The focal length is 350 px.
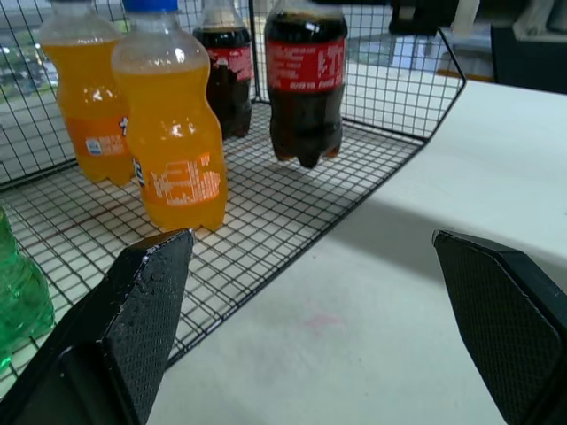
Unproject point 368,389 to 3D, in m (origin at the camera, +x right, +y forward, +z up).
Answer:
(0.040, 0.163, -0.083)

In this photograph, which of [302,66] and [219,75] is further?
[219,75]

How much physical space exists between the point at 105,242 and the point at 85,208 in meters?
0.055

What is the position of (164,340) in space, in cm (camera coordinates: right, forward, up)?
(-2.7, 7.9, -2.9)

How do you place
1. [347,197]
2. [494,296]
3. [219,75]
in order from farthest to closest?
1. [219,75]
2. [347,197]
3. [494,296]

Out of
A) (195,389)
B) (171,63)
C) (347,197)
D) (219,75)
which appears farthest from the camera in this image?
(219,75)

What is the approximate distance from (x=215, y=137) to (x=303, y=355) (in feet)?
0.468

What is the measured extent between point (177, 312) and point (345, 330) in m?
0.123

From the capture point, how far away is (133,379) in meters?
0.065

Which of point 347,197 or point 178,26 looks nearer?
point 178,26

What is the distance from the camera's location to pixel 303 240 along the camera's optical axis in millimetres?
251

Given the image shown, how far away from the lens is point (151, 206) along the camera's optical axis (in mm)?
234

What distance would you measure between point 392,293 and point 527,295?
0.150m

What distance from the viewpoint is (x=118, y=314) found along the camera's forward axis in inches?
2.38

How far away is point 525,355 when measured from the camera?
6.5 centimetres

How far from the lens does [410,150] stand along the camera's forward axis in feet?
1.221

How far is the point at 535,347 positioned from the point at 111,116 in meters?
0.294

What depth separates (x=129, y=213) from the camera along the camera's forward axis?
27.9 centimetres

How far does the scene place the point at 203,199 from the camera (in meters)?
0.234

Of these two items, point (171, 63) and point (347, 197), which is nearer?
point (171, 63)

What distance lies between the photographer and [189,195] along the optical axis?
22.7 cm

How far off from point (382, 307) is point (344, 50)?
0.184 meters

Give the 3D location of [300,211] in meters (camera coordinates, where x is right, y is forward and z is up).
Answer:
(0.014, 0.280, 0.002)
